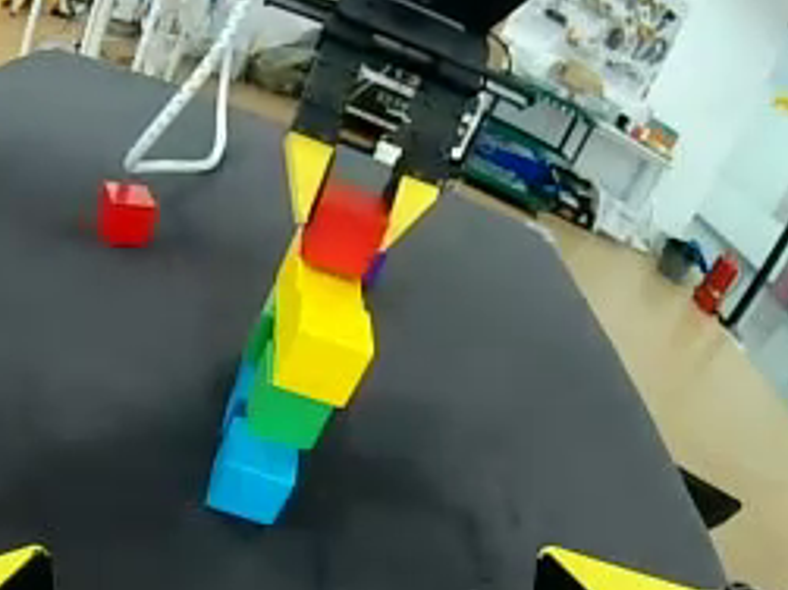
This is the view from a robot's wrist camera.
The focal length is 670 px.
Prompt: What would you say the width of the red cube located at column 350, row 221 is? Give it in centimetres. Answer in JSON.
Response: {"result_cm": 3.3}

